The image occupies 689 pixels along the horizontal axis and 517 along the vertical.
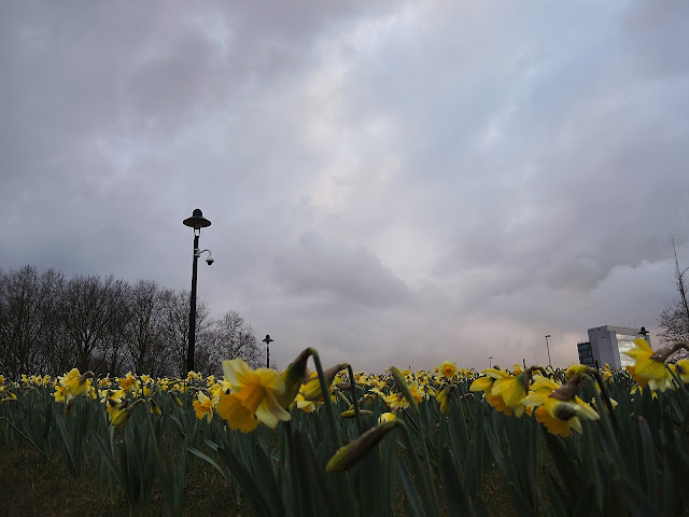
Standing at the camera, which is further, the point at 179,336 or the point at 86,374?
the point at 179,336

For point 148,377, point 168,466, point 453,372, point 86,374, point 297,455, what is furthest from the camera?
point 148,377

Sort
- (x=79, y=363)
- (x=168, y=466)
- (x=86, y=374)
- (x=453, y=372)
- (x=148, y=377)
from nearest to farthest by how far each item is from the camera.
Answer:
(x=168, y=466) < (x=86, y=374) < (x=453, y=372) < (x=148, y=377) < (x=79, y=363)

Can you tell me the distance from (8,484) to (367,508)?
3.32 meters

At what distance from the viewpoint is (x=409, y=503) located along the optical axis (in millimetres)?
1396

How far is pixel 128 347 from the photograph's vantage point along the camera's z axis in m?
28.0

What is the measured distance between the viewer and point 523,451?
2.29 metres

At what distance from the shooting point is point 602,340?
35281mm

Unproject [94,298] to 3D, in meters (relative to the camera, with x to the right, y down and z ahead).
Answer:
(-15.42, 2.49, 27.05)

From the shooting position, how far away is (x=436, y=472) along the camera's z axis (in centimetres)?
293

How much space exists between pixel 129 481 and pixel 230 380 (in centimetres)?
202

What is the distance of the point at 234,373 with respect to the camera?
1.24 meters

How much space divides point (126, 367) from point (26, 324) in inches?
244

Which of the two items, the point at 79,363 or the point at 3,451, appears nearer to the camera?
the point at 3,451

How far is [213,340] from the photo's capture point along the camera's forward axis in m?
29.3

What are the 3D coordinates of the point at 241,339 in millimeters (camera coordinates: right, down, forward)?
(-7016, 5547, 29969)

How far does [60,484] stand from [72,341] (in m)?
27.0

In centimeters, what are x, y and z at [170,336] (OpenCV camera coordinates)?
(-1115, 500, 2816)

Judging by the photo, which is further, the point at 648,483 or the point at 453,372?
the point at 453,372

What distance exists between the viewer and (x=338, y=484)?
1.35 meters

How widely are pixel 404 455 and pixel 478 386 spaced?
1.87 meters

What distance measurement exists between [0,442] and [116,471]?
3779mm

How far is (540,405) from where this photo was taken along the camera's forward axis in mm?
1666
